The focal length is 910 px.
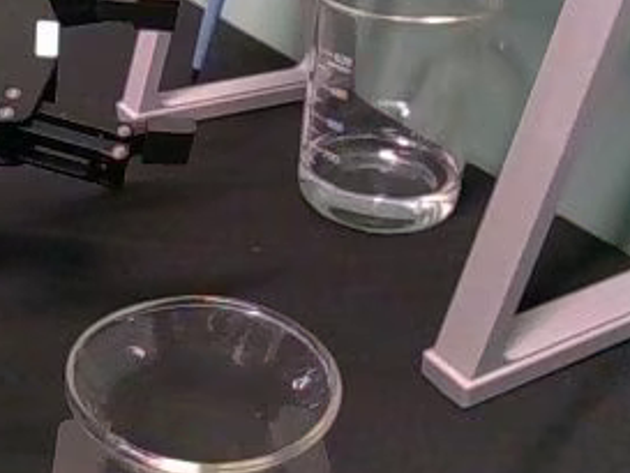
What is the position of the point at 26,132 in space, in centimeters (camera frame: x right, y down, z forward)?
(-10.2, -3.7, 31.0)

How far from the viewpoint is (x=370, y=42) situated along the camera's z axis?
0.432 m

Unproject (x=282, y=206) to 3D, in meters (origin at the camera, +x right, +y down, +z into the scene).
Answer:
(-0.018, -0.017, 0.500)

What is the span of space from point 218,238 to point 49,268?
0.088 metres

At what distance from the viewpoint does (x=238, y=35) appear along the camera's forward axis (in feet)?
2.390

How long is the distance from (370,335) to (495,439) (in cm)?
7.0

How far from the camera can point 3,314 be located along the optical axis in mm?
387

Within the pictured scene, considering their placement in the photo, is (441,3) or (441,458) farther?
(441,3)

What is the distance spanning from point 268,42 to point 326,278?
332mm

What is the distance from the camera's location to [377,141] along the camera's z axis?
0.463 m

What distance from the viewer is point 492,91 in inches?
21.49

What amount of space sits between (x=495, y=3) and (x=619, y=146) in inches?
3.83

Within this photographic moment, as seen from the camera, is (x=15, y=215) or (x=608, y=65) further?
(x=15, y=215)

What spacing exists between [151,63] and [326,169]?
139 mm

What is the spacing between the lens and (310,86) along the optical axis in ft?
1.548

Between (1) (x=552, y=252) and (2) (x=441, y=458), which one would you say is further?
(1) (x=552, y=252)

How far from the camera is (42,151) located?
0.317 metres

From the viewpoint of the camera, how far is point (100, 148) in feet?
1.017

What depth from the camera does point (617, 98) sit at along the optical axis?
48.1cm

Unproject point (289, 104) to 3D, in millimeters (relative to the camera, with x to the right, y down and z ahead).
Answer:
(-18, -90, 626)

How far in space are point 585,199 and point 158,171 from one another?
0.231 meters
